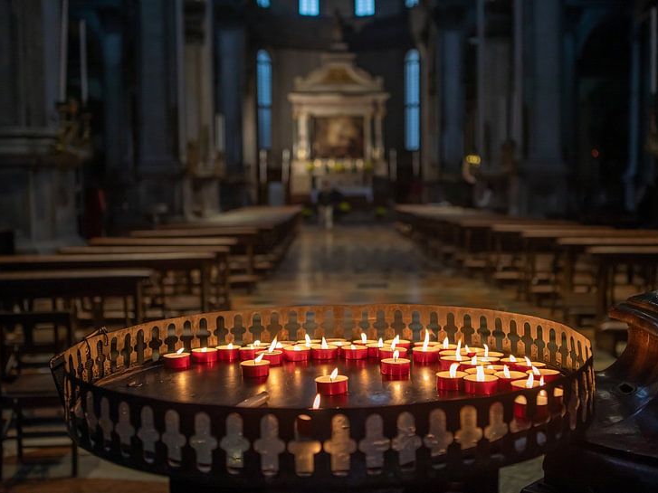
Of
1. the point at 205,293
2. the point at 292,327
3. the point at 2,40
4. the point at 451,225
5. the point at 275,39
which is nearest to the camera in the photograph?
the point at 292,327

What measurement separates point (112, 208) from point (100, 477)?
17.1 metres

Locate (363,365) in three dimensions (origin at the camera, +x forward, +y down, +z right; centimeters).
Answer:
(230, 33, 10)

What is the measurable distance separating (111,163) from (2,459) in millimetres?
18139

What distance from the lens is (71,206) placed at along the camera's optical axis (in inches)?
384

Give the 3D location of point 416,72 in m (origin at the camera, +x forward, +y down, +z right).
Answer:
(37.02, -7.75, 3.92)

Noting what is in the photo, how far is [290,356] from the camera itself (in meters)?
2.34

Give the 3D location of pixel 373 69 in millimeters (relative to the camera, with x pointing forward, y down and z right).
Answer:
(37574, -8026, 2007)

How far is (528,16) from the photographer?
52.0 ft

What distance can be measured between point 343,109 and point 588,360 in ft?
109

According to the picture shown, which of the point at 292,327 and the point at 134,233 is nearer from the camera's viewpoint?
the point at 292,327

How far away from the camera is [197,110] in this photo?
65.6 feet

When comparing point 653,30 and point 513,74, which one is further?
point 513,74

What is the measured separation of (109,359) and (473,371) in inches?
38.9

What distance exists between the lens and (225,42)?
2876cm

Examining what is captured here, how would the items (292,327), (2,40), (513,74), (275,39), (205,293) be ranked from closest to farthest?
(292,327) → (205,293) → (2,40) → (513,74) → (275,39)

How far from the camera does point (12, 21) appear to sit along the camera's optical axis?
29.0 ft

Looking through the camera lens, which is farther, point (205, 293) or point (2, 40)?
point (2, 40)

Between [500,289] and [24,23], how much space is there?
637cm

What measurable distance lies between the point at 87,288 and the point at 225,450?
11.1 ft

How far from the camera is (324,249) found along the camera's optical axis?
17580mm

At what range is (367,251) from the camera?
17.1 m

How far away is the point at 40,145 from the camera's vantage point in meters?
8.97
